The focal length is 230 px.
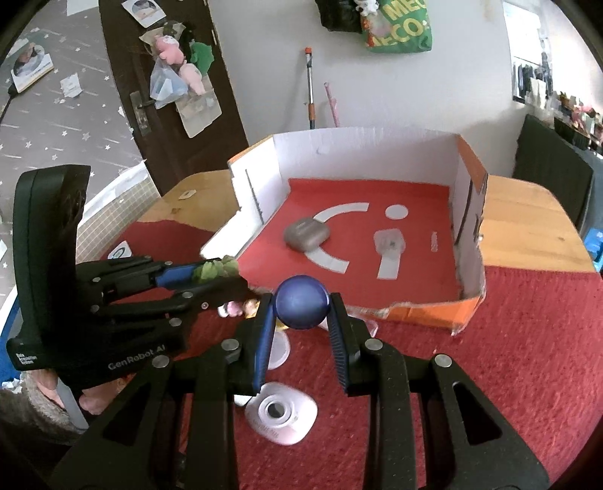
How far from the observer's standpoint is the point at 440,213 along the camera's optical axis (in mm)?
276

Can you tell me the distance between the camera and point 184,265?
166 millimetres

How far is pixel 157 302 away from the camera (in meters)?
0.113

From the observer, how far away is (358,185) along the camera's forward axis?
337 mm

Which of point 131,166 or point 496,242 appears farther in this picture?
point 131,166

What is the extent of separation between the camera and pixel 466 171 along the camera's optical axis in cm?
20.2

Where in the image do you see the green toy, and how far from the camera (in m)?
(215, 270), 0.164 m

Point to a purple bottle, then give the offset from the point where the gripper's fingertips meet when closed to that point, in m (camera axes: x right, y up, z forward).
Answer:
(302, 302), offset (0.000, 0.008, -0.022)

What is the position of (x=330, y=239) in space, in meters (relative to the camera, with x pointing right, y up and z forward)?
(0.039, 0.002, 0.289)

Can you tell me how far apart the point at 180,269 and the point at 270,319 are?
0.335ft

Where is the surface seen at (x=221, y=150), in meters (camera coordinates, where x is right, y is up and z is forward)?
(-0.533, 0.617, 1.438)

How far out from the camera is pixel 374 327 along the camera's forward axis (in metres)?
0.188

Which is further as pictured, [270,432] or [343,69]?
[343,69]

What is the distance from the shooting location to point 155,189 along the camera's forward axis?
39.91 inches

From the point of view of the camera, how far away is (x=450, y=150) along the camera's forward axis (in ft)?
0.787

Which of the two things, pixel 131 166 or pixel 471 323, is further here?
pixel 131 166

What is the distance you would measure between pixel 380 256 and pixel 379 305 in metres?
0.066

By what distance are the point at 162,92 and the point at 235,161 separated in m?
1.083

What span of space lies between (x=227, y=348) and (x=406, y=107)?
1337 mm
